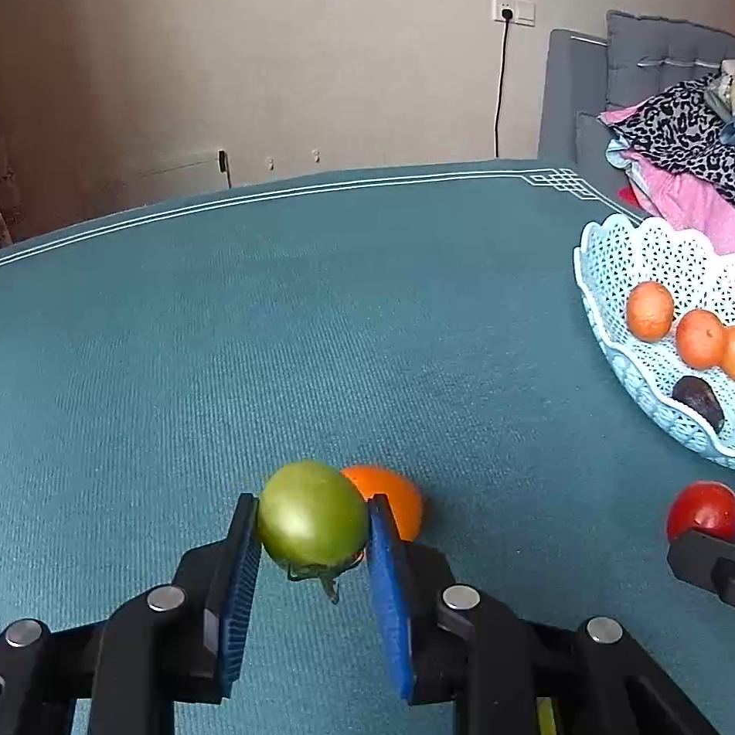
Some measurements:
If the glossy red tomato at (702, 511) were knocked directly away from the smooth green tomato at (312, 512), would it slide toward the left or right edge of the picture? right
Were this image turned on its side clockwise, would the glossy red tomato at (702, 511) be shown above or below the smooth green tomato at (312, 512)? below
